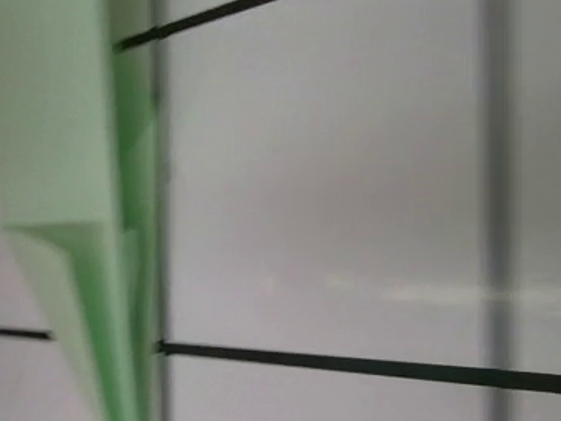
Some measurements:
From the camera, how far is the spot at (423, 367), in inches?
Answer:
5.7
how far the spot at (8, 183) from the spot at (186, 102)
[inches]
Answer:
3.8
Give me the range from the camera to the spot at (248, 200). [inches]
Answer:
6.9
Determine the additional camera distance of the spot at (43, 246) over the spot at (186, 102). [inches]
Answer:
1.3
Depth to the spot at (82, 152), please. [inches]
Answer:
8.0
Tell me the distance between the camera and the spot at (245, 375). [inches]
Answer:
6.8
